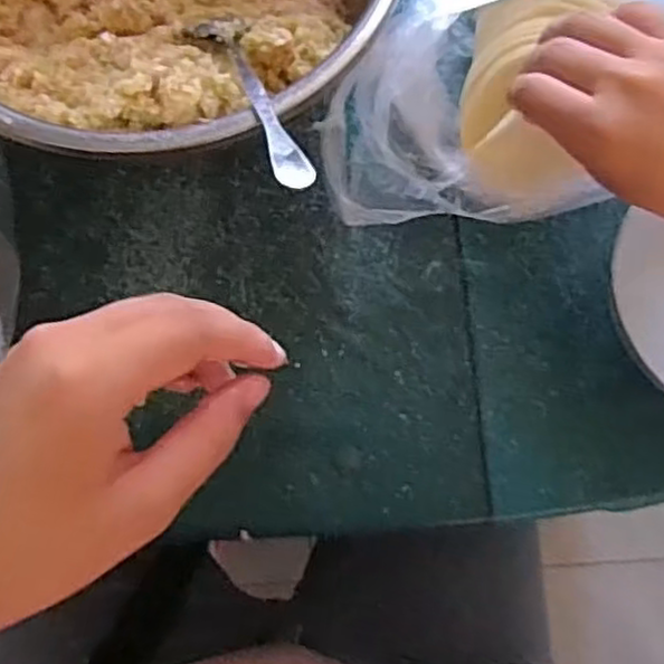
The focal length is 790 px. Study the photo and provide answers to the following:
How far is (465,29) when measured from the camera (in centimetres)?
44.7

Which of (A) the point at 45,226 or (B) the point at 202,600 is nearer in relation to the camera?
(A) the point at 45,226

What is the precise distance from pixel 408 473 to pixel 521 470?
56 mm

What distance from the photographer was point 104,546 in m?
0.241

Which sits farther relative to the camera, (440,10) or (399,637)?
(399,637)

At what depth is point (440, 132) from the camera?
1.392ft

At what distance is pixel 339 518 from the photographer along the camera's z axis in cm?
41.1

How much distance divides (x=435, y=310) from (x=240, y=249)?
109 millimetres

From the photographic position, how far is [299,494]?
16.09 inches

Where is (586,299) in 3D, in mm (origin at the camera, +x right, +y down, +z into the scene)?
(134, -21, 433)

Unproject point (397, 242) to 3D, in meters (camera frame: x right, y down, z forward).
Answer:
(0.035, -0.051, 0.435)

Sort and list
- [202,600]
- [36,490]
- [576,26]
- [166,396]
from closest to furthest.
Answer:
[36,490] → [166,396] → [576,26] → [202,600]

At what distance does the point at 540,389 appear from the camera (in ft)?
1.392

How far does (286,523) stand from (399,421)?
75 millimetres

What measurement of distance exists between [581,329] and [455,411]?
80mm

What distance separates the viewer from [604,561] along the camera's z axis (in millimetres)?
1147

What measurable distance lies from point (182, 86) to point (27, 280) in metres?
0.139

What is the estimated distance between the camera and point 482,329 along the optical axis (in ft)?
1.403

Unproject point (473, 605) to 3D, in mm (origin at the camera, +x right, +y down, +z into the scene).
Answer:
(102, 196, 644)

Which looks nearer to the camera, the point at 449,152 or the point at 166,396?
the point at 166,396

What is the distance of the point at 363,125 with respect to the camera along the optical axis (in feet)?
1.264

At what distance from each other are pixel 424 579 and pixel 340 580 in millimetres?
63

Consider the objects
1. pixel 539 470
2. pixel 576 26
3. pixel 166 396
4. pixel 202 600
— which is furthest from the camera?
pixel 202 600
